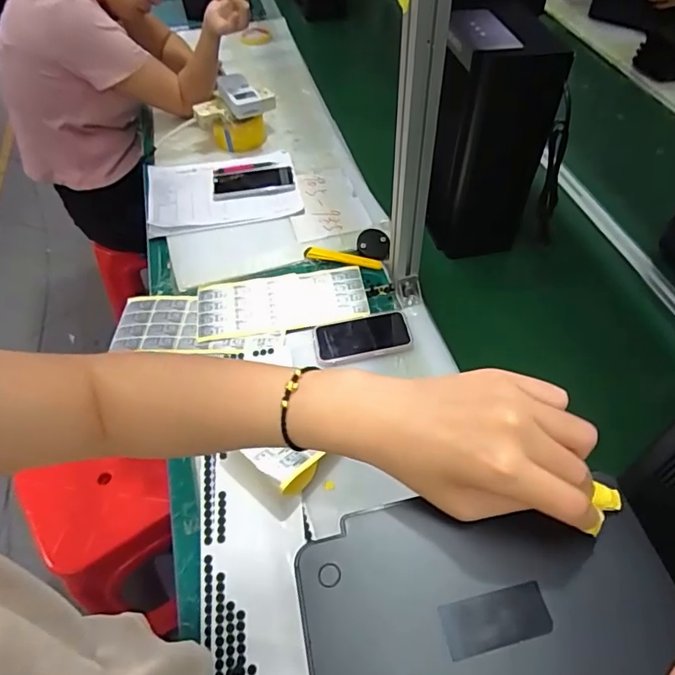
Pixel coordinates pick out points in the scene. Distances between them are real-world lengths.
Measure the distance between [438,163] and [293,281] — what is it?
31.4cm

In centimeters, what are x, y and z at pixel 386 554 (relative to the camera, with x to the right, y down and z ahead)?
(2.8, 12.0, 27.6)

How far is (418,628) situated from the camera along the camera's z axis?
254 millimetres

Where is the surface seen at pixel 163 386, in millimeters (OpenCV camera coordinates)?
(-111, 33, 341)

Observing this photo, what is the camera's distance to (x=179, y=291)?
0.898 metres

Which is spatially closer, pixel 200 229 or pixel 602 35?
pixel 200 229

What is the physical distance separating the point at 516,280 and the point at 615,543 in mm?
688

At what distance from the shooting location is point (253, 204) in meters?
1.030

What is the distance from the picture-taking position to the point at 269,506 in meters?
0.646

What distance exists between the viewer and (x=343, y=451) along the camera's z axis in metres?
0.294

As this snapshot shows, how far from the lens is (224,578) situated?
0.601 m

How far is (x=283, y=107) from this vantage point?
1.315 meters

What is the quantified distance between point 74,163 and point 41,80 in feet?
0.627

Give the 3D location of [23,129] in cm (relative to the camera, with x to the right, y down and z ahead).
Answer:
(-69.6, -46.5, 120.5)

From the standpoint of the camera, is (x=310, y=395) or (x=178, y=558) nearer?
(x=310, y=395)

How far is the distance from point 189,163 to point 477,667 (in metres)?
1.094

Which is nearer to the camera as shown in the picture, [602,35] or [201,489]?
[201,489]

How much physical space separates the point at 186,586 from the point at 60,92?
1.012 meters

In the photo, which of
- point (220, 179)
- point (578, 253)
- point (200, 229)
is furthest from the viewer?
point (220, 179)

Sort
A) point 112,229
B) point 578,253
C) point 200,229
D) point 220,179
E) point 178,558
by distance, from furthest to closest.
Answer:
point 112,229
point 220,179
point 200,229
point 578,253
point 178,558

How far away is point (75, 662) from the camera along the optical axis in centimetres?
29.0

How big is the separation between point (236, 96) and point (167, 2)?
2.646ft

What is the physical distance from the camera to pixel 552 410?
256 mm
